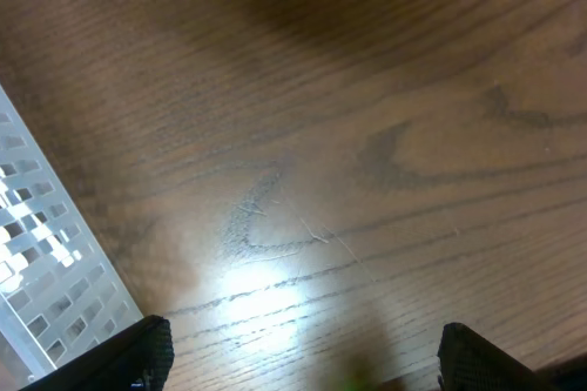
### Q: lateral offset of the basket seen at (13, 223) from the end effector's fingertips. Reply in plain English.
To be in line with the basket seen at (13, 223), the fingertips should slide 133 mm to the left.

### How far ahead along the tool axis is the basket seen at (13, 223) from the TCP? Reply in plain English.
The remaining forward travel before the fingers are even with the basket seen at (13, 223) is 82 mm.

